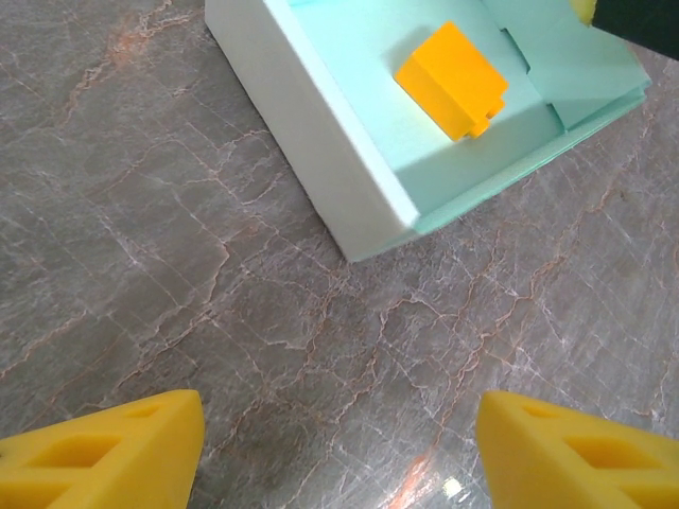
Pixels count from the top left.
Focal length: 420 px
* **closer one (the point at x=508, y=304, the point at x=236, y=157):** point at x=236, y=157
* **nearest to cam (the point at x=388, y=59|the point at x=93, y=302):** point at x=93, y=302
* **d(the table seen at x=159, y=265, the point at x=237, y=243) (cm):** 2.4
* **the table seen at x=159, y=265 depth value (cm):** 12.2
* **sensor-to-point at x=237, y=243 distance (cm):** 13.3
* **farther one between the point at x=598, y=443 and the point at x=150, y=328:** point at x=150, y=328
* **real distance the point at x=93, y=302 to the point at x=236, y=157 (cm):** 6.2
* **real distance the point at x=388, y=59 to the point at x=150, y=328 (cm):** 14.2
